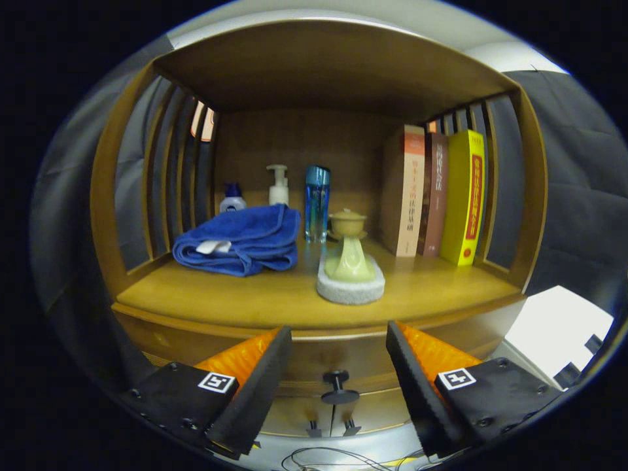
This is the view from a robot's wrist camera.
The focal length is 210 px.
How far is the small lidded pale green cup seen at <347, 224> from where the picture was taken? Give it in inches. 17.1
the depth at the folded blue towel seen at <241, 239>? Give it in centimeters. 28.5
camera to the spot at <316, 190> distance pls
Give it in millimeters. 437
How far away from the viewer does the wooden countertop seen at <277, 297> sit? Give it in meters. 0.219
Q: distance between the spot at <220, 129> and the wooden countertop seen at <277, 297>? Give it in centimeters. 49.5
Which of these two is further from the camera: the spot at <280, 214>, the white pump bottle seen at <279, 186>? white pump bottle seen at <279, 186>
